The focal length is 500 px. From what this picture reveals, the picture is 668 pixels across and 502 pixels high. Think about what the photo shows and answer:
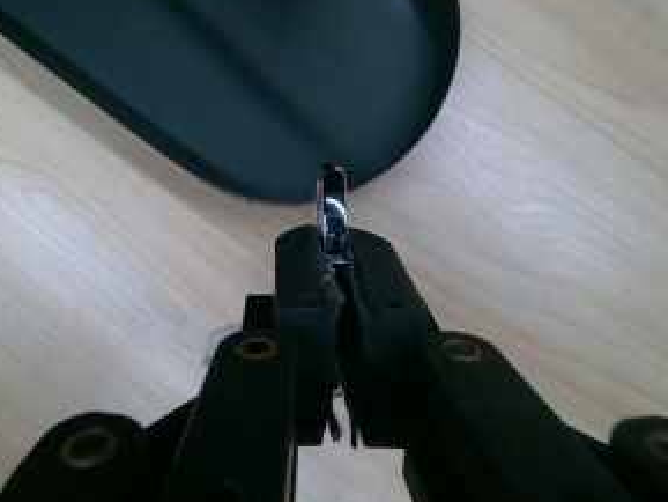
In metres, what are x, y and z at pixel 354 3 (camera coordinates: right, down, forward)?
(0.010, -0.122, 0.248)

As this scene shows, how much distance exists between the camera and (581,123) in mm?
266

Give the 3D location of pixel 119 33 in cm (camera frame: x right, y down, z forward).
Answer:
(-10.5, -10.7, 23.7)

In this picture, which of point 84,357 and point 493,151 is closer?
point 84,357

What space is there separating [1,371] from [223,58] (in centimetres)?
19.0

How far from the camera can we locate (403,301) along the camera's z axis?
81 mm

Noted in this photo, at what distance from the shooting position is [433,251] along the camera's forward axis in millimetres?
258

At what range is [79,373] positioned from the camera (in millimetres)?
240

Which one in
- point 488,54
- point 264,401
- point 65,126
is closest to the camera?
point 264,401

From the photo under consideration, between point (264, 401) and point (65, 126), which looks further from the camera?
point (65, 126)

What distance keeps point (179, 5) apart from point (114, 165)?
84mm

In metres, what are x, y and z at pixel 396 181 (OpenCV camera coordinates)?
(0.030, -0.035, 0.256)

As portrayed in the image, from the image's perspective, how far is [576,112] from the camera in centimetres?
26.6

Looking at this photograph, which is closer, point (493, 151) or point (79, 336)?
point (79, 336)

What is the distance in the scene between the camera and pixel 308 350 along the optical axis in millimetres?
80

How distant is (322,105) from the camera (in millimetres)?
248

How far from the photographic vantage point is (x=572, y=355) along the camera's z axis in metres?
0.268

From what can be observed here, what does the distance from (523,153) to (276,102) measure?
12.7 centimetres

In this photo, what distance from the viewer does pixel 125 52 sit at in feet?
0.778

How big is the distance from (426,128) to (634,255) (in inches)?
5.06

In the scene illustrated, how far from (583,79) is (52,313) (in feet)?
0.959

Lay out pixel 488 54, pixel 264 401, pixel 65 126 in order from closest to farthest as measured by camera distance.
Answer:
pixel 264 401 < pixel 65 126 < pixel 488 54

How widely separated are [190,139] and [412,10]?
0.416 feet
